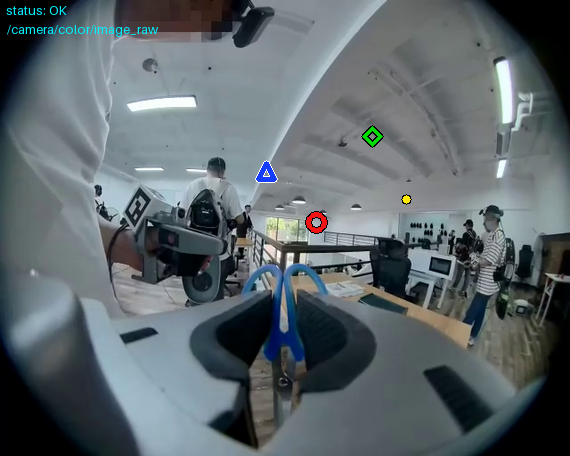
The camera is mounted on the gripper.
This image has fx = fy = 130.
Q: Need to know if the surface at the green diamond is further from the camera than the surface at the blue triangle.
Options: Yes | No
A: Yes
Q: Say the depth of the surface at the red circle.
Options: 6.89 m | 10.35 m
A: 6.89 m
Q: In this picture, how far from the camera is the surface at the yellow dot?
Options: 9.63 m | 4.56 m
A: 4.56 m
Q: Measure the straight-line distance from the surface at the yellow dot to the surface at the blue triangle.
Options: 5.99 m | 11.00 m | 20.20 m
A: 5.99 m
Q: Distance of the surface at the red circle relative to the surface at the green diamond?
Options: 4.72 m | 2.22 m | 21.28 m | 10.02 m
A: 4.72 m
